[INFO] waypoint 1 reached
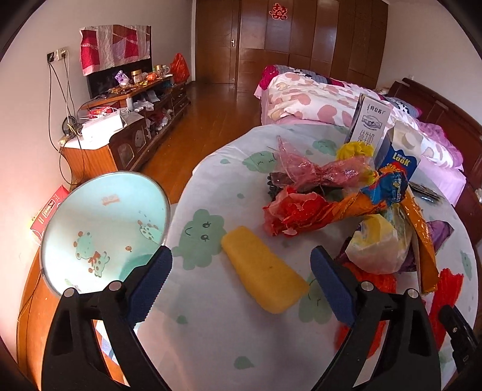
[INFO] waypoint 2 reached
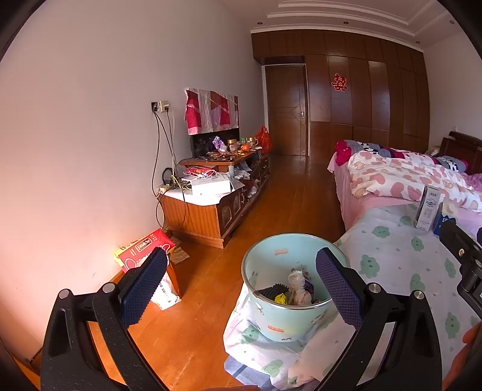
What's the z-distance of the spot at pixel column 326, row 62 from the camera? about 96.3 inches
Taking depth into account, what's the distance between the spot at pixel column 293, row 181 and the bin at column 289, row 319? about 93.5 inches
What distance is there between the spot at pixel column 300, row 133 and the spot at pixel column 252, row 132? about 49.0 inches
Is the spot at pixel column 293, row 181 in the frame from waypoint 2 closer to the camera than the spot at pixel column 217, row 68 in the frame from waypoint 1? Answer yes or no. yes
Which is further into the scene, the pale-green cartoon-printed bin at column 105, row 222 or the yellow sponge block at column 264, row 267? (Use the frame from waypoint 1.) the pale-green cartoon-printed bin
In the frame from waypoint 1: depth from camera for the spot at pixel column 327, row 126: about 15.3 inches
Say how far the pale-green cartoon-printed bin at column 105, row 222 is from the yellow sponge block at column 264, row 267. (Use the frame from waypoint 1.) about 12.7 inches
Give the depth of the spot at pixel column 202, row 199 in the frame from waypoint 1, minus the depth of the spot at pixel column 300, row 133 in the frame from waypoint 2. -138.1 inches
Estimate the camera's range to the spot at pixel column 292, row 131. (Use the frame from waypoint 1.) about 13.6 inches
